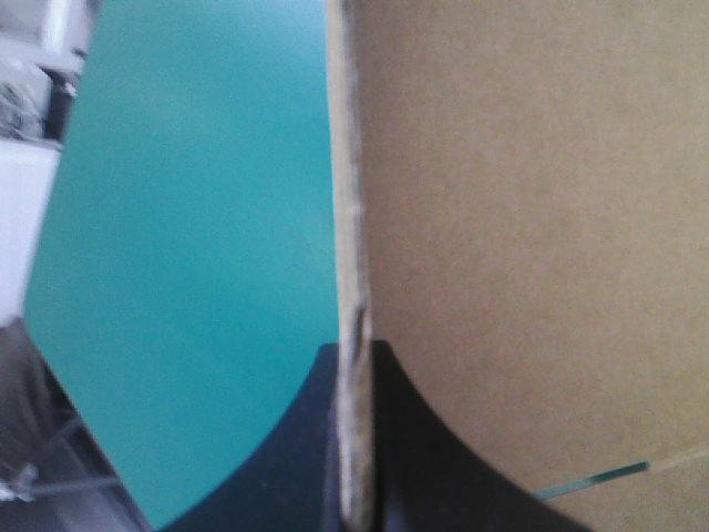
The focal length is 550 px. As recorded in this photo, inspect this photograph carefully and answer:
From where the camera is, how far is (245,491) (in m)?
0.07

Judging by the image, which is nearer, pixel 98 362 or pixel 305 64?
pixel 305 64

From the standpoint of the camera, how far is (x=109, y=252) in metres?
0.50

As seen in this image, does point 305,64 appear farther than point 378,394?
Yes

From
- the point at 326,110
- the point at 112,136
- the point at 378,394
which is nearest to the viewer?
the point at 378,394

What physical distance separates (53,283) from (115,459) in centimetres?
18.5

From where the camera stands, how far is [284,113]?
363 millimetres

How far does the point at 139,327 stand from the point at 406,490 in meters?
0.46

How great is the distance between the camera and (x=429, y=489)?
0.07m

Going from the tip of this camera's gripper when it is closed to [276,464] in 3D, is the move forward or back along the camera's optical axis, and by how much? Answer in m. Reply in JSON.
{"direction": "back", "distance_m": 0.047}

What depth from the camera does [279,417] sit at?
39.6cm

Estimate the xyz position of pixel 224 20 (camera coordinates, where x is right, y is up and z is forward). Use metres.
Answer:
(-0.088, 0.153, 0.385)

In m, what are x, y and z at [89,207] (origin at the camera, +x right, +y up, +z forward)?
(-0.239, 0.028, 0.506)

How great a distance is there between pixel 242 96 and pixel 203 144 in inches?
2.07

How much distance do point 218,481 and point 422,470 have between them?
1.390 ft

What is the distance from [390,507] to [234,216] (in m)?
0.35

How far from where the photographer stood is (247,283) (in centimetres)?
39.9

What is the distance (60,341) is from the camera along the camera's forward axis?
0.56 meters

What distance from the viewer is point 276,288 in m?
0.38

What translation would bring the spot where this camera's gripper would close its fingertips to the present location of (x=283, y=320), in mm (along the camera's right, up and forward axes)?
(-48, -26, 263)

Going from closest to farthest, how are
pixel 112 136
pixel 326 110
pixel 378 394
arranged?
1. pixel 378 394
2. pixel 326 110
3. pixel 112 136

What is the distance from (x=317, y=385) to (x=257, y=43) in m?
0.32

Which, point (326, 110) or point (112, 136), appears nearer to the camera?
point (326, 110)

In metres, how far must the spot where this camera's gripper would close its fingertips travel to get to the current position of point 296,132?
0.26

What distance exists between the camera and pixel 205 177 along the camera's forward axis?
16.26 inches

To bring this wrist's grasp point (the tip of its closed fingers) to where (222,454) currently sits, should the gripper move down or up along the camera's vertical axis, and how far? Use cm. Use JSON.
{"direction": "down", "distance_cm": 14.0}

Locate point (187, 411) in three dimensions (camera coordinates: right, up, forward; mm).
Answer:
(-134, -144, 457)
